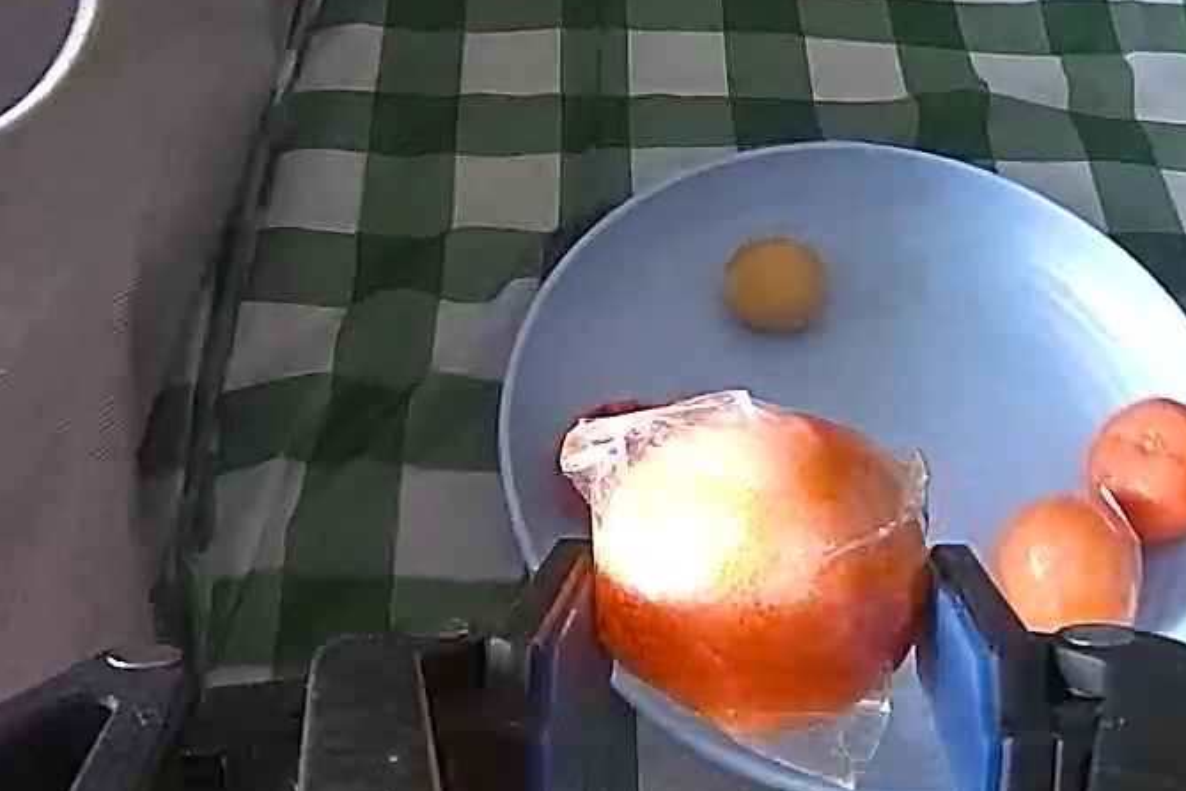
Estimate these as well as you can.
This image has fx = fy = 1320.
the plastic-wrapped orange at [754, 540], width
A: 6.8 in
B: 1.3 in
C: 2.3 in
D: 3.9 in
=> B
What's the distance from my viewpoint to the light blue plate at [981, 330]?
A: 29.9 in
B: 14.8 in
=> B
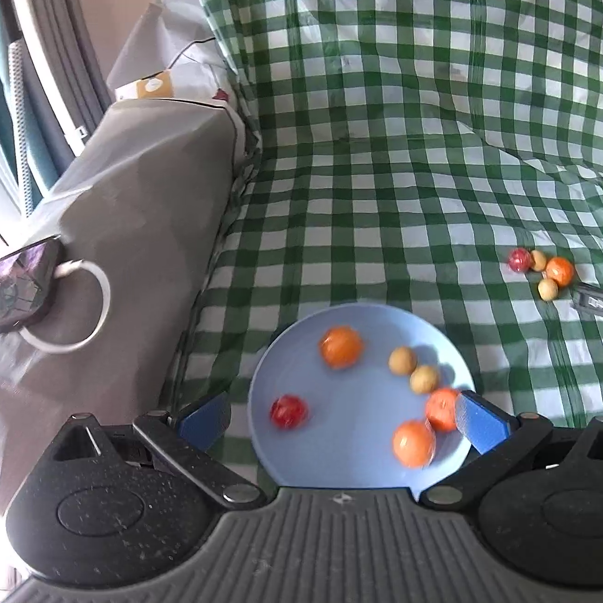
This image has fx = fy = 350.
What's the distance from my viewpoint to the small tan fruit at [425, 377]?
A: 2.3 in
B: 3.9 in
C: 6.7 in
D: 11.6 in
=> D
